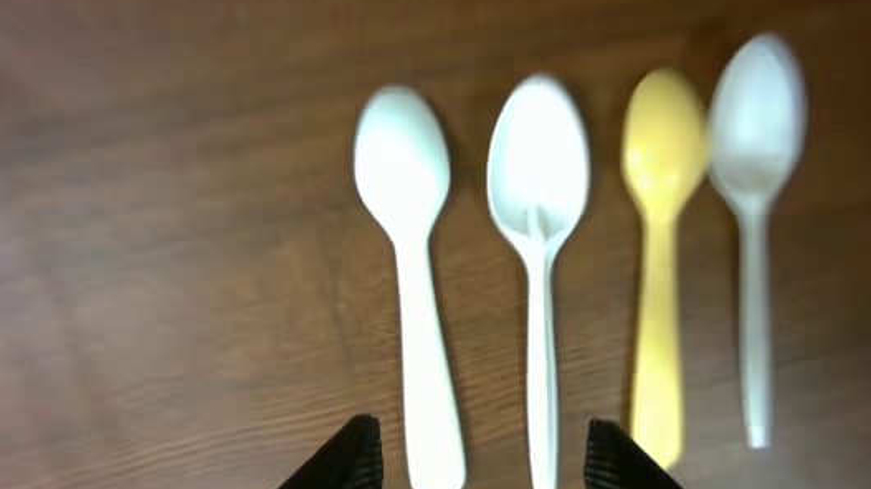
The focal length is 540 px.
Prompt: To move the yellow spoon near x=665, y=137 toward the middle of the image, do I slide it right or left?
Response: left

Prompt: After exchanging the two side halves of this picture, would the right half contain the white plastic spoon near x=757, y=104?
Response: no

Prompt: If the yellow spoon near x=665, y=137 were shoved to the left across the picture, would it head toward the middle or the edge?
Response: the middle

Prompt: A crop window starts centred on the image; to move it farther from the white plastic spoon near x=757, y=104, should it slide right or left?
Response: left

